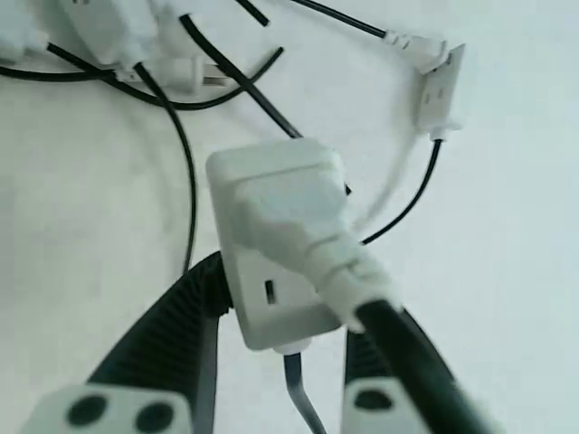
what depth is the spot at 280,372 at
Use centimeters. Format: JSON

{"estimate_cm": 23.6}

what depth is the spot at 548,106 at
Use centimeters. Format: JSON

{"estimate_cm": 32.1}

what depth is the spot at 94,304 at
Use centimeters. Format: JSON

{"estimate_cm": 19.9}

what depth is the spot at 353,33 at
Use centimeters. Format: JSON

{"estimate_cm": 25.1}

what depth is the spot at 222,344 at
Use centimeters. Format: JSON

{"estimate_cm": 22.3}

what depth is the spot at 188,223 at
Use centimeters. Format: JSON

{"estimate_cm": 21.5}

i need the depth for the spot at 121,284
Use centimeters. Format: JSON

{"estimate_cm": 20.3}

